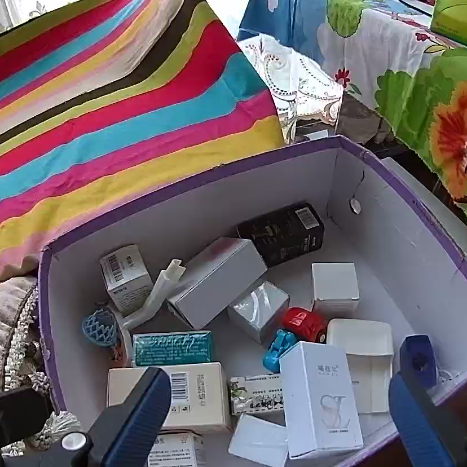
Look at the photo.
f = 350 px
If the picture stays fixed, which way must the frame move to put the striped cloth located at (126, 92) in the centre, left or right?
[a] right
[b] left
b
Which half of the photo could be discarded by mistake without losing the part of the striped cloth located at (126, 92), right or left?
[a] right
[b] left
a
